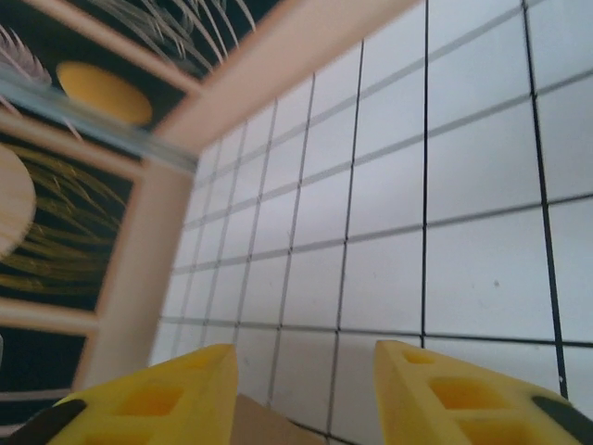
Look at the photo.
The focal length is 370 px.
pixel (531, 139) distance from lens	29.4 cm
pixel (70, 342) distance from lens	71.0 cm
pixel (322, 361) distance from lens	39.0 cm
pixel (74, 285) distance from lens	73.3 cm
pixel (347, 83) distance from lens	51.0 cm
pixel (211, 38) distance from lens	56.7 cm
